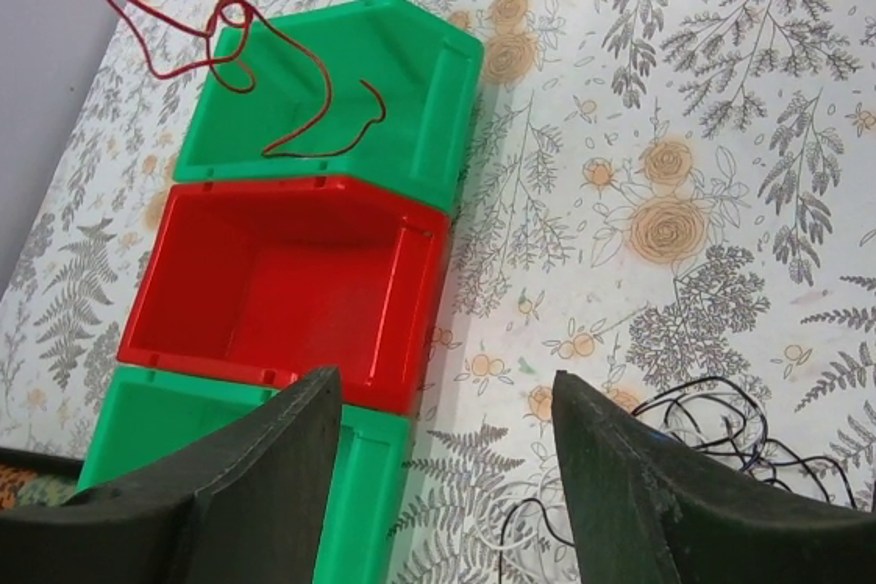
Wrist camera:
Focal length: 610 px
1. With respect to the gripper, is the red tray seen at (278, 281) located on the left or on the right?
left
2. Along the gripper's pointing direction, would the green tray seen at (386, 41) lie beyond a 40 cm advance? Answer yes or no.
no
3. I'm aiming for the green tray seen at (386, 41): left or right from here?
left
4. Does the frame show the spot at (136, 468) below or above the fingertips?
below
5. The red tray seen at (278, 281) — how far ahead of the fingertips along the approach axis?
approx. 0.214 m
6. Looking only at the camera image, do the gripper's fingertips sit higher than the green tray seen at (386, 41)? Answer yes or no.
no
